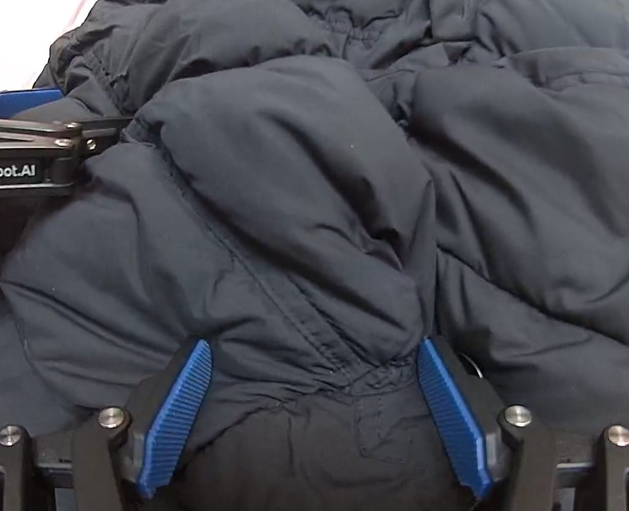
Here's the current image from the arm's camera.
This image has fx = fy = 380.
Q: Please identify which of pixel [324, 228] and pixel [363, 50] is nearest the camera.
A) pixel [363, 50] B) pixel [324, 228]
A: B)
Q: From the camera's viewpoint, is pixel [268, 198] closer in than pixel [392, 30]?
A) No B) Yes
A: B)
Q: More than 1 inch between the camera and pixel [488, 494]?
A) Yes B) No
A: A)
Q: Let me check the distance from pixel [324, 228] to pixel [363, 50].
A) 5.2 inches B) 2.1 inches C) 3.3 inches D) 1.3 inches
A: A)
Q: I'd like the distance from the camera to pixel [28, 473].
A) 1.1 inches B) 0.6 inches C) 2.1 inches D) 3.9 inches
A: C)
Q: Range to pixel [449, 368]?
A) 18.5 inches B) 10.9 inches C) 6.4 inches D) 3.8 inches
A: D)
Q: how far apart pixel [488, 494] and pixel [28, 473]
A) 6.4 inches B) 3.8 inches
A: B)
